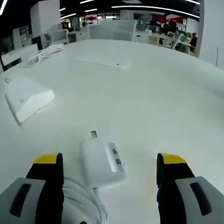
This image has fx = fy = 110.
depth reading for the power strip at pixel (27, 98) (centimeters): 17
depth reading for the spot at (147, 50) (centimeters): 55
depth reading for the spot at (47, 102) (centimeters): 20
